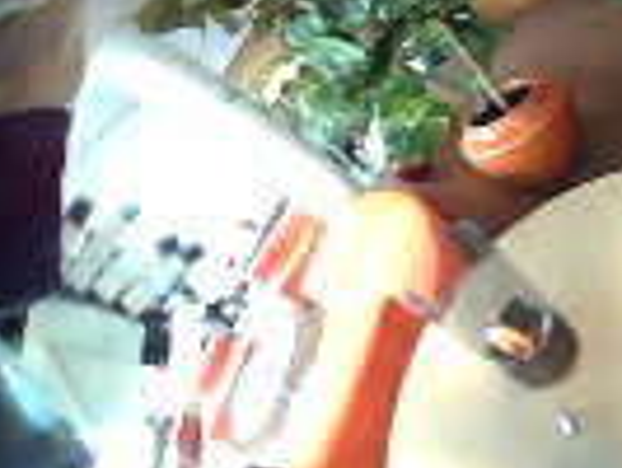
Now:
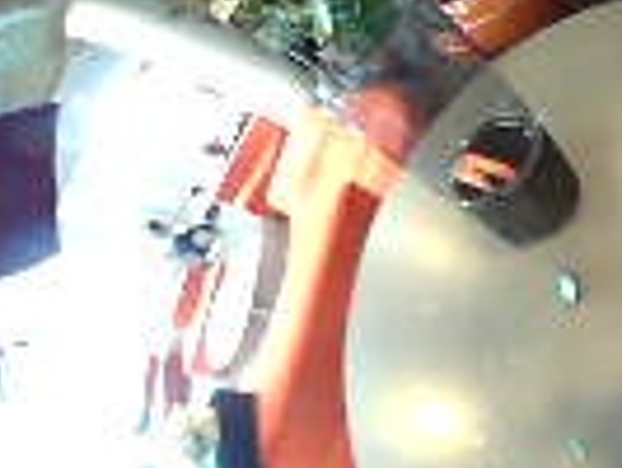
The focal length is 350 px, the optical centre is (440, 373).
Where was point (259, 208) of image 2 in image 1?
[292, 294]
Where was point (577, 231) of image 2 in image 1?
[578, 381]
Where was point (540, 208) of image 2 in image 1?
[548, 363]
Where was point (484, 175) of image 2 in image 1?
[509, 342]
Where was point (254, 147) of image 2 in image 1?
[291, 234]
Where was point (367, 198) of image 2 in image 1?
[405, 317]
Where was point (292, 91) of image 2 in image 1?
[331, 188]
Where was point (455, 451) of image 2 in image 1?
out of view
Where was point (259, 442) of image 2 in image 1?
out of view
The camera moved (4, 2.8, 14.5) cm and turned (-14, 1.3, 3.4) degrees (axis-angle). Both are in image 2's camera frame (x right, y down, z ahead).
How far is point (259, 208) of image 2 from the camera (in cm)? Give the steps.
Match in image 1: (292, 294)
Lens distortion: too large to triangulate
Depth by eye ≈ 254.1 cm
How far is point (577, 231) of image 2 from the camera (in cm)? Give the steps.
Match in image 1: (578, 381)
Lens distortion: too large to triangulate
Depth by eye ≈ 32.9 cm
